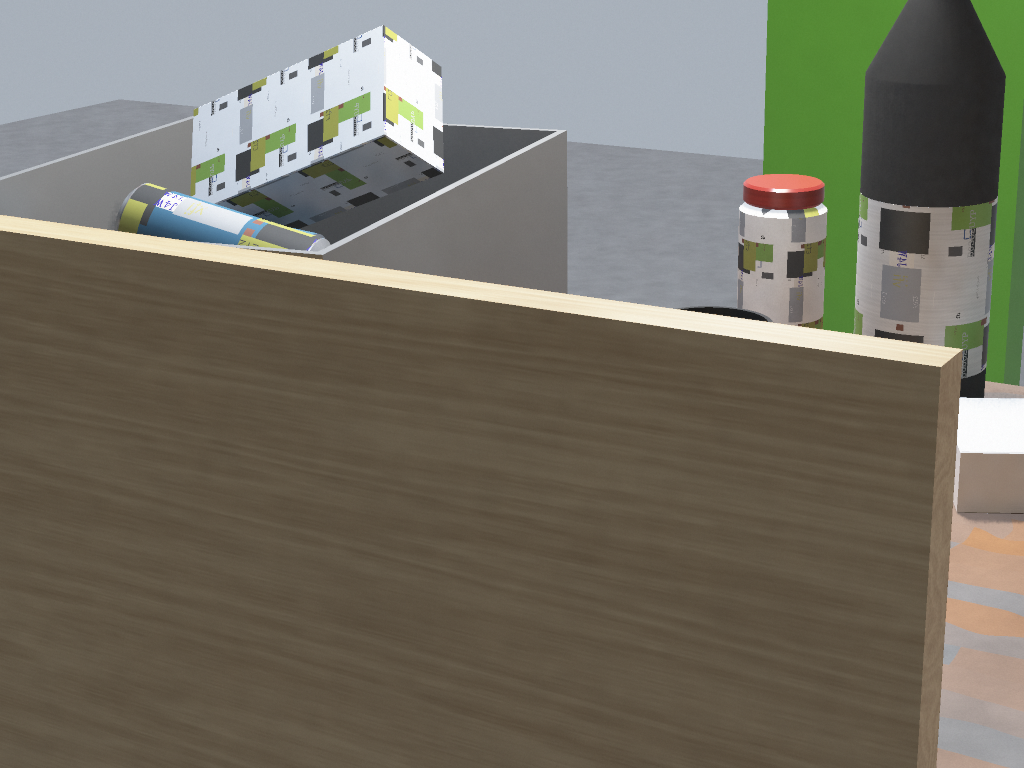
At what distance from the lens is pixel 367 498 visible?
2.154ft

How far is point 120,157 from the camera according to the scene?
1.35m

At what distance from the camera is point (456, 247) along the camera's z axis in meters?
1.20

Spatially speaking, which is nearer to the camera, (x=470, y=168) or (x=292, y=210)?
(x=292, y=210)

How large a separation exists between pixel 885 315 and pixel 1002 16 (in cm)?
137.6

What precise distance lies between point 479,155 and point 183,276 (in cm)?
74.3

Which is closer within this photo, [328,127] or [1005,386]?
[328,127]

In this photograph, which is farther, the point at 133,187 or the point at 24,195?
the point at 133,187

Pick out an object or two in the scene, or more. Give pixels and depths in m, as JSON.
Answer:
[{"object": "jar", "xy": [783, 249], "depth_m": 1.318}]

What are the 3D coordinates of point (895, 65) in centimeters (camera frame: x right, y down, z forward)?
(24.0, -20.0, 117.1)

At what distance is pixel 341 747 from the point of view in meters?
0.70

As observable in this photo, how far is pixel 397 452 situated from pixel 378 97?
612mm

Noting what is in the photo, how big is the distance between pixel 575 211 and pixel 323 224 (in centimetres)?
390.5

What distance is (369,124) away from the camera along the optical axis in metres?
1.21

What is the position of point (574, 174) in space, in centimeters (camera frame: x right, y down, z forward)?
(19.5, -65.5, 584.0)

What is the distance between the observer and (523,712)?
0.65 m

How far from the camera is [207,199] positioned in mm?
1285

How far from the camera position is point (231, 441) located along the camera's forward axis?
26.88 inches
